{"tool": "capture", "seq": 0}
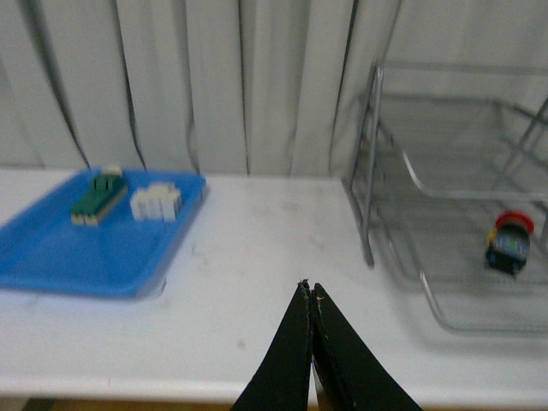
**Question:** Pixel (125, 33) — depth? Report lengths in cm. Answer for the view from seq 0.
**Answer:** about 55.9 centimetres

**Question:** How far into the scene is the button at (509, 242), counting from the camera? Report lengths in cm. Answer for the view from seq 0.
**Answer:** about 34.7 centimetres

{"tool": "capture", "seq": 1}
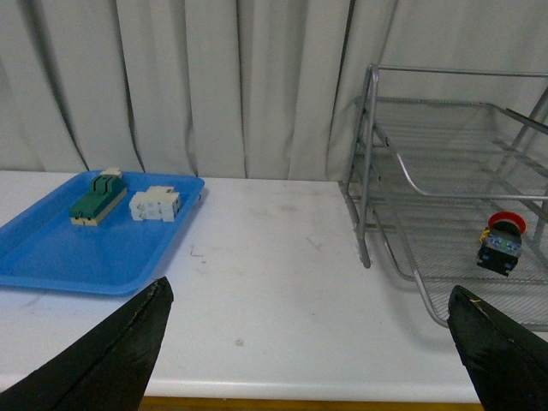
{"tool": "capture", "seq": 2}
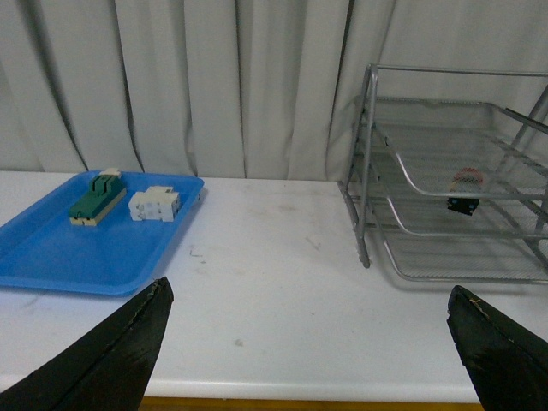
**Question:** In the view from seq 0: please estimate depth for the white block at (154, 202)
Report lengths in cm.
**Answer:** about 55.6 centimetres

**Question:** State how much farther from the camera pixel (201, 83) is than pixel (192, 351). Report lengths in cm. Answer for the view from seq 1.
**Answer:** about 23.7 centimetres

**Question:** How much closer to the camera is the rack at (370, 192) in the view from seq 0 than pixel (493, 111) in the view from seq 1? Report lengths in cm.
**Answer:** 9.8 centimetres

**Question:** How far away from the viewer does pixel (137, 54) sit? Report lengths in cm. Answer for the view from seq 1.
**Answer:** about 58.3 centimetres

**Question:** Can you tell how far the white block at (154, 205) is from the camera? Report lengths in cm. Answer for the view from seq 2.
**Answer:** about 56.3 centimetres

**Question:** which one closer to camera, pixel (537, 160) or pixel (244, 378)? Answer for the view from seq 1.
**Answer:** pixel (244, 378)

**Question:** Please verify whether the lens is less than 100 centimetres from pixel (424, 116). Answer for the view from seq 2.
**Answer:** yes

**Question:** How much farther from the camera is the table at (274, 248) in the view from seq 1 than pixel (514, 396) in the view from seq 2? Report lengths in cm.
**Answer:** 46.1 centimetres

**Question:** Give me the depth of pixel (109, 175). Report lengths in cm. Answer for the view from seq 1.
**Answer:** about 62.2 centimetres

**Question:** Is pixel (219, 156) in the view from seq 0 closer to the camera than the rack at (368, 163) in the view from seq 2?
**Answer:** no

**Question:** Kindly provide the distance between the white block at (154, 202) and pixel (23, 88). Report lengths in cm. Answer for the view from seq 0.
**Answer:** about 33.1 centimetres

